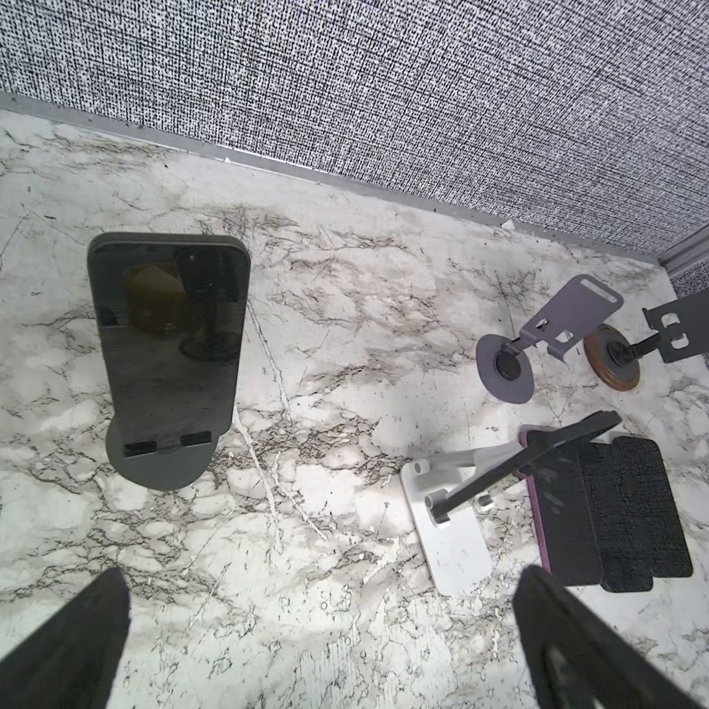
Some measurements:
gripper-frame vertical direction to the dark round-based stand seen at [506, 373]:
down
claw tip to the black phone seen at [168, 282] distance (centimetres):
14.5
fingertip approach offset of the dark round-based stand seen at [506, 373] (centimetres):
34.9
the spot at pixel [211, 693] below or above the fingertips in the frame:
below
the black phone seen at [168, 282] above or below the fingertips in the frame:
above
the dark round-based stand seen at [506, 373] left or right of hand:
right
